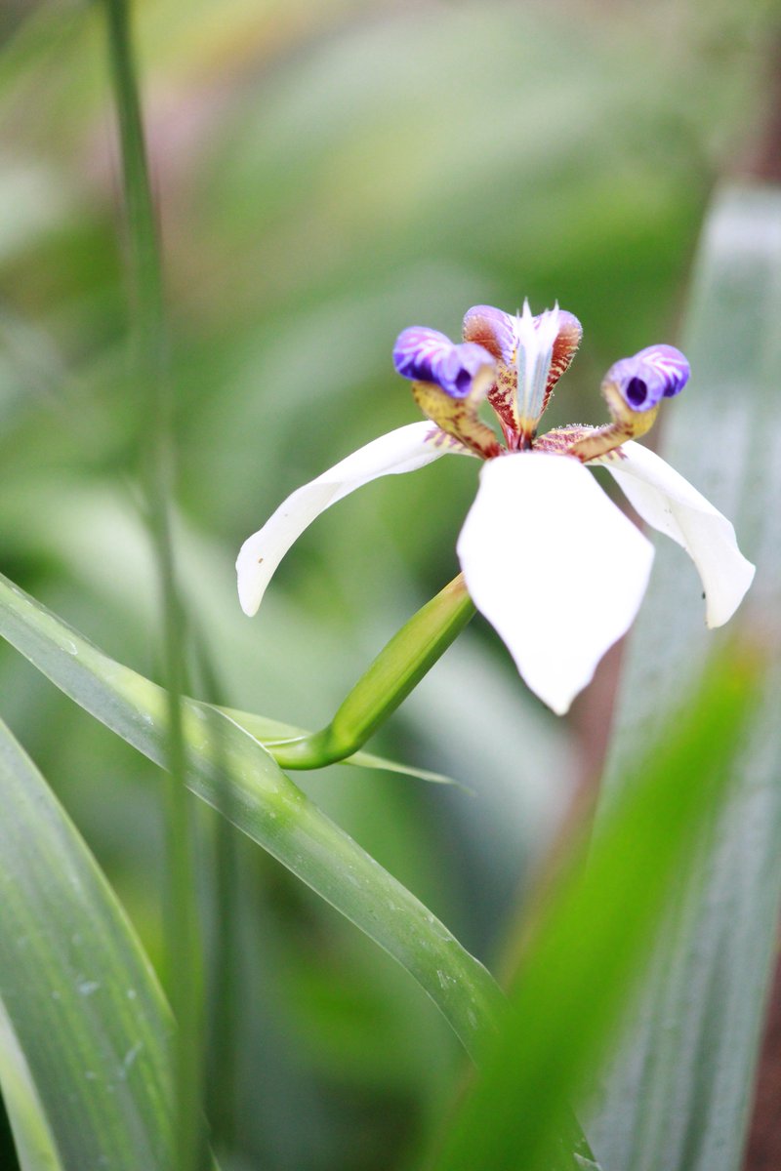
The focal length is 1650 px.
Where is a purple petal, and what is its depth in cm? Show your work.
Pixel: (439, 359)
Edge pixels: (393, 346), (491, 365)
Apparent size = √((491 − 393)² + (365 − 346)²) = 100 px
True size ≈ 1.6 cm
Distance = focal length × true size ÷ apparent size = 1650 × 1.6 ÷ 100 = 26.4 cm
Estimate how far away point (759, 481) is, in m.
0.336
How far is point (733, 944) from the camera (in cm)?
28.6
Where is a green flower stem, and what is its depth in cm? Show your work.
Pixel: (385, 681)
Edge pixels: (300, 766), (469, 595)
Apparent size = √((469 − 300)² + (766 − 595)²) = 240 px
True size ≈ 3.6 cm
Distance = focal length × true size ÷ apparent size = 1650 × 3.6 ÷ 240 = 24.8 cm
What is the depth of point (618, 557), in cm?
22.5
